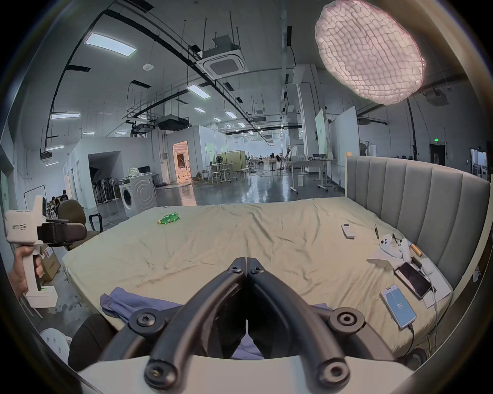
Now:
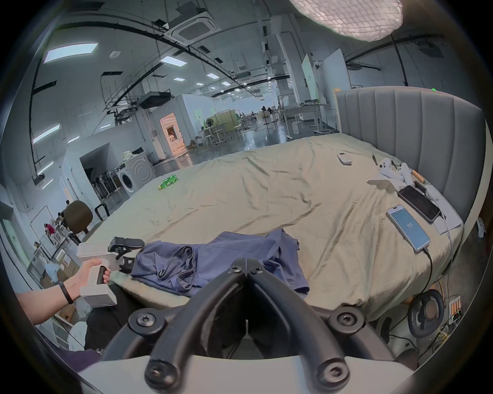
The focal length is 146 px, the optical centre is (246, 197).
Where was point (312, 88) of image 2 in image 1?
[322, 142]
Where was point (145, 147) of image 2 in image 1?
[152, 166]
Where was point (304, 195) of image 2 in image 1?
[306, 271]
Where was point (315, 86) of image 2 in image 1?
[325, 141]
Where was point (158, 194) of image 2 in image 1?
[157, 229]
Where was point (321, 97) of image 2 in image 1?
[329, 153]
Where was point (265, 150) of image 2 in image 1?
[270, 207]
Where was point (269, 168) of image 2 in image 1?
[273, 232]
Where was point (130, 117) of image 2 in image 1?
[146, 133]
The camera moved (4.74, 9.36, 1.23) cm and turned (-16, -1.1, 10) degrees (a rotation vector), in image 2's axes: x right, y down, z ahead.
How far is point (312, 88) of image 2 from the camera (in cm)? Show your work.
In image 1: (322, 142)
Lens distortion: too large to triangulate
Depth by eye: about 302.8 cm
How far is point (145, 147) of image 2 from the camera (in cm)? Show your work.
In image 1: (152, 166)
Lens distortion: too large to triangulate
Depth by eye: about 622.2 cm
